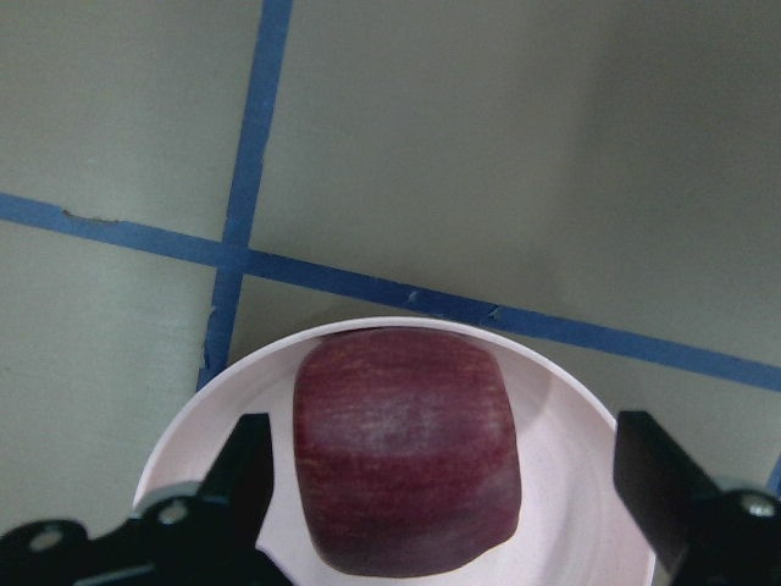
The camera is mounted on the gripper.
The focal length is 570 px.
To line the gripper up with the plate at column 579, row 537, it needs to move 6.1 centimeters to the right.
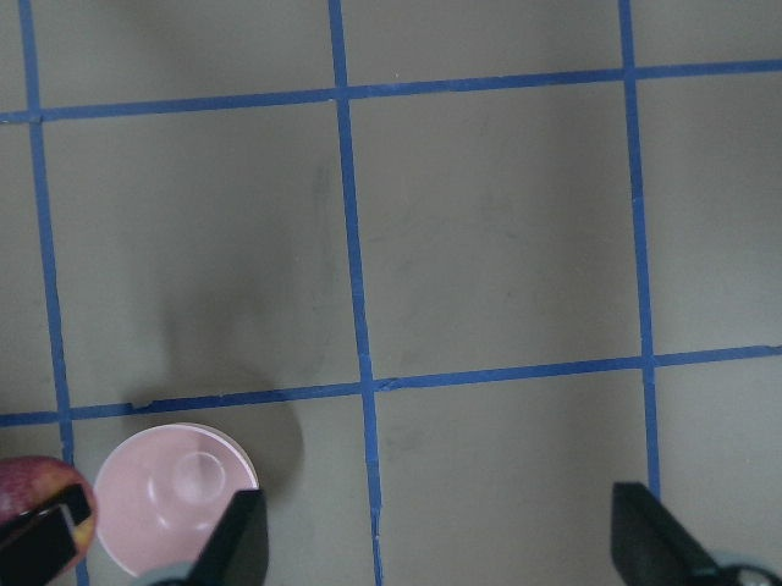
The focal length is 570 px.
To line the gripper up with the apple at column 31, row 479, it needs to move 22.8 centimeters to the left.
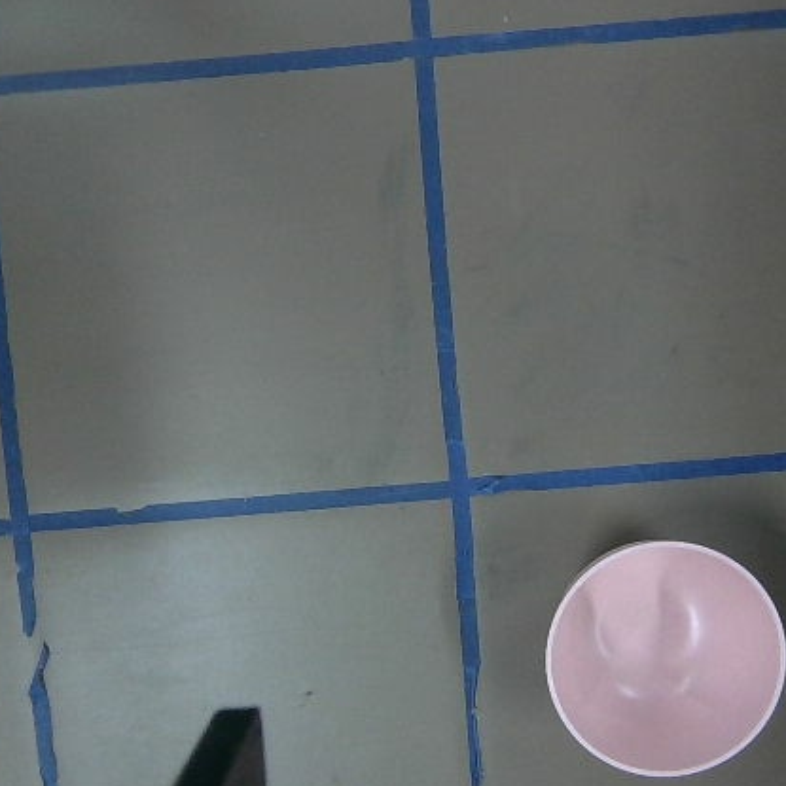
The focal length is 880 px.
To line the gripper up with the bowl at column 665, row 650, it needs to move 9.9 centimeters to the right.
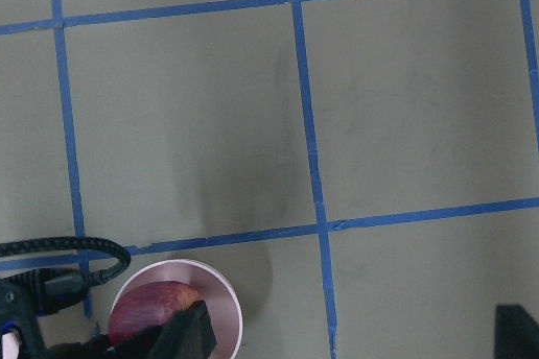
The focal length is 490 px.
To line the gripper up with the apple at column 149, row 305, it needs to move 14.9 centimeters to the left.
